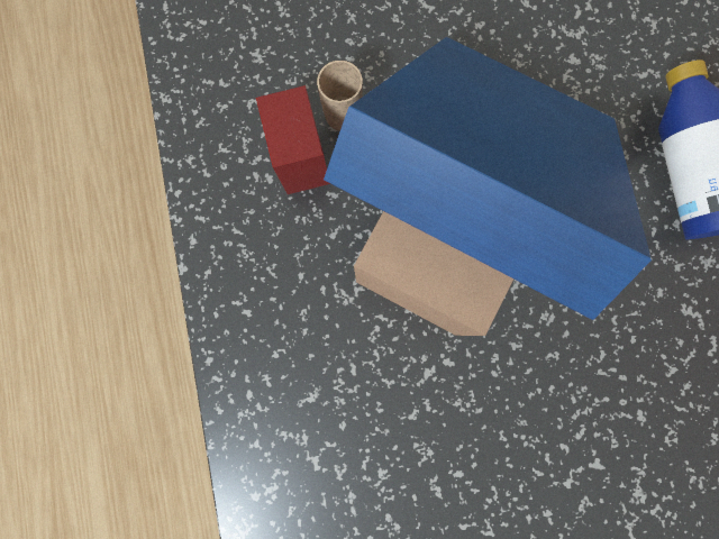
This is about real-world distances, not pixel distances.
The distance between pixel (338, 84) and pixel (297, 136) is 3.6 inches.
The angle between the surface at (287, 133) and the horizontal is 0°.
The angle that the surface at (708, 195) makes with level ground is 49°.
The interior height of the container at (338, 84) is 2.3 inches.
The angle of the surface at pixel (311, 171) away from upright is 0°.
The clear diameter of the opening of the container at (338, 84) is 1.4 inches.
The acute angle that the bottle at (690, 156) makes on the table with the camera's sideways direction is 82°.
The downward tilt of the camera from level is 82°.
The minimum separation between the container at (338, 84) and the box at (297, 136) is 0.4 inches.
